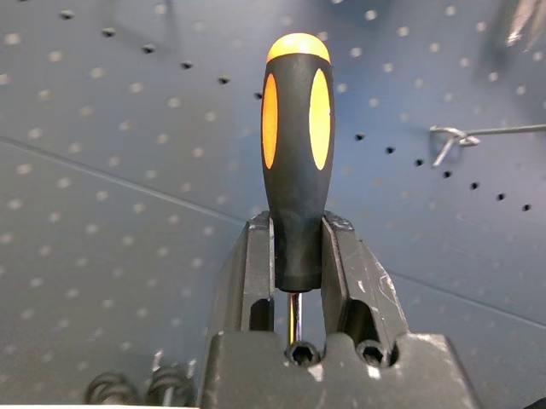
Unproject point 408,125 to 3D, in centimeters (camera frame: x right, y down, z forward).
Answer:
(9.9, -5.9, 24.5)

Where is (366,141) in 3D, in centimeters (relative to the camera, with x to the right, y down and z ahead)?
(6.8, -4.7, 24.3)

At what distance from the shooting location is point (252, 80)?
22.8cm

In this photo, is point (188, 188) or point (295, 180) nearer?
point (295, 180)

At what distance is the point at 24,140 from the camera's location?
215mm

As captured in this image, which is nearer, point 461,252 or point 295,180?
point 295,180

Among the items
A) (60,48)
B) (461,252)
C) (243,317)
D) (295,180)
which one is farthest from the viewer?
(461,252)

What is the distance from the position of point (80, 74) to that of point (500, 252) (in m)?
0.335

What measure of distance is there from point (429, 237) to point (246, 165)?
0.152 m

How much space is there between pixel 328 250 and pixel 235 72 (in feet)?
0.532

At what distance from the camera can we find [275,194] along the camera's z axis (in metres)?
0.119

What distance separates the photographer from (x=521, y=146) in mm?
258

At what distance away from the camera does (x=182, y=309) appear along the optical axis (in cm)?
24.4

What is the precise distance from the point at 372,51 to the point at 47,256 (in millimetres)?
262

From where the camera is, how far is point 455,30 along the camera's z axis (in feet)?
0.778

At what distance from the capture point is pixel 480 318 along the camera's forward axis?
0.916ft

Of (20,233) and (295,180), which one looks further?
(20,233)

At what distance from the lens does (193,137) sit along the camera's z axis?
0.229m

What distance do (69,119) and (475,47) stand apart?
0.285 m

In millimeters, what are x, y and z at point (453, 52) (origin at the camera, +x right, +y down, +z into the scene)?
(130, -111, 240)

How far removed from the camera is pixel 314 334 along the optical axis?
0.252 metres

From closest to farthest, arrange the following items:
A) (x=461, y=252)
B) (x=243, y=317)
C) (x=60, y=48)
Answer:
(x=243, y=317) → (x=60, y=48) → (x=461, y=252)

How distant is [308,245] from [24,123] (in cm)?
20.7
